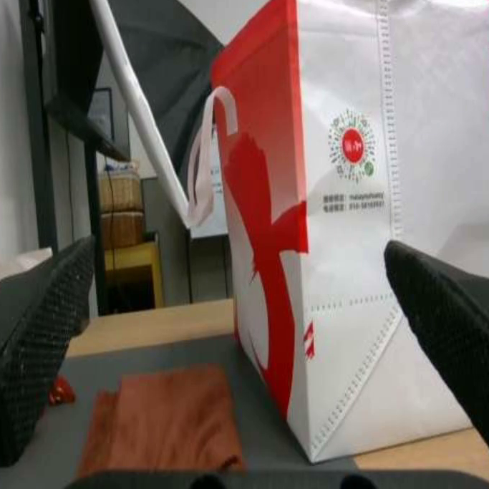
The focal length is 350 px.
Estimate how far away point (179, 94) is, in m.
1.041
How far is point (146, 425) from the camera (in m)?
0.333
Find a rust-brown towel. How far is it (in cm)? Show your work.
Position in the image: (168, 419)
Edges: (90, 423), (232, 417)
Span in pixels = sqrt((232 - 90)^2 + (423 - 417)^2) = 142 px
Actual span: about 14.7 cm
Distance from the camera = focal length * actual span / span in pixels = 350 * 14.7 / 142 = 36.2 cm
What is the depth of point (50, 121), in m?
1.083
